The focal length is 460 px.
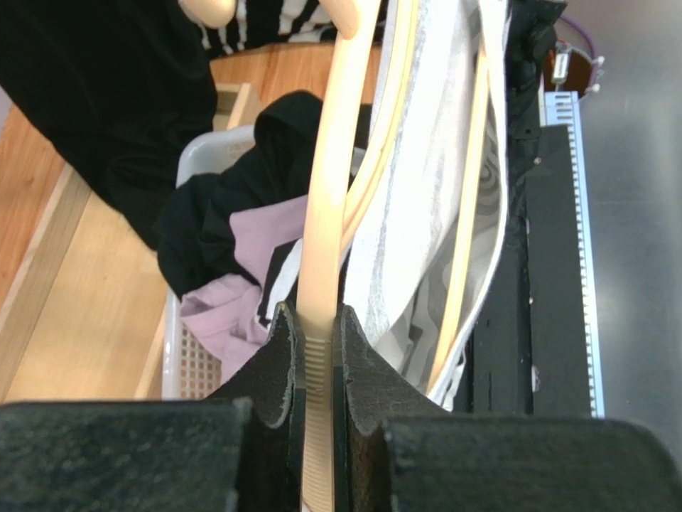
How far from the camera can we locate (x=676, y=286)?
1.637 ft

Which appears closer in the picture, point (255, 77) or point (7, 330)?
point (7, 330)

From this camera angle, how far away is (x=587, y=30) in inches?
24.40

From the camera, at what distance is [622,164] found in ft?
1.813

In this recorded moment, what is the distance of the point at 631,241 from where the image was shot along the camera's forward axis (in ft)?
1.710

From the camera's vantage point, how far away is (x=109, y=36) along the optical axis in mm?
452

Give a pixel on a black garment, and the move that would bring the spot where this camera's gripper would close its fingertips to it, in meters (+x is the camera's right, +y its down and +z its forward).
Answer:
[217,224], offset (-0.115, -0.051, 0.297)

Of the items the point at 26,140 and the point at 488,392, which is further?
the point at 26,140

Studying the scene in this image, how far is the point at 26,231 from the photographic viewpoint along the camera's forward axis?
2.159ft

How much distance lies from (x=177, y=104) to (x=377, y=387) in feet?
1.780

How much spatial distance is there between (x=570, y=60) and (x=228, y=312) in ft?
1.760

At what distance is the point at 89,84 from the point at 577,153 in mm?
575

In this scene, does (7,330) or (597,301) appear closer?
(597,301)

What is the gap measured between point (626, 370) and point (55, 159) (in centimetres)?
81.2

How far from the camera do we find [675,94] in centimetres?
57.2

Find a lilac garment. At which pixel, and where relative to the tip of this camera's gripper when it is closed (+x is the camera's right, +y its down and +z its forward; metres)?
(233, 304), offset (-0.100, 0.027, 0.302)

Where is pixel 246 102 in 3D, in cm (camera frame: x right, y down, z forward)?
(-12.7, -20.5, 61.3)

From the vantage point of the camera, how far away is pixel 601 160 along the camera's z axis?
558mm

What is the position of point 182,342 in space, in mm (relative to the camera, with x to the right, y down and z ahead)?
(-163, 89, 466)
